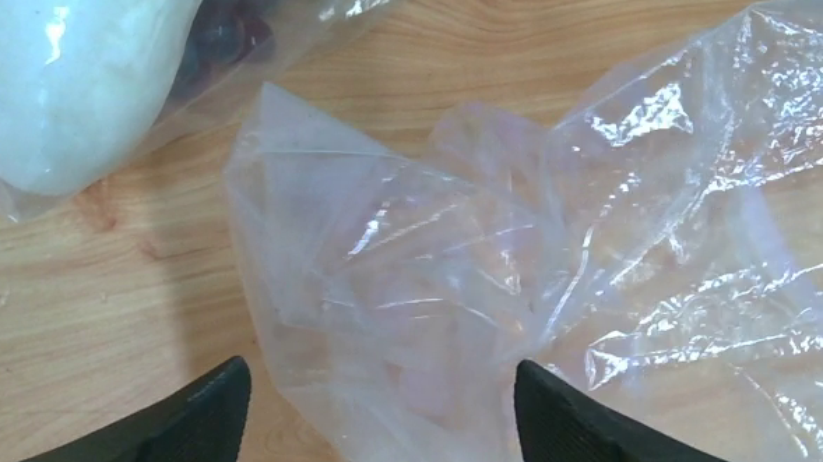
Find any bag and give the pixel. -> x=405, y=380
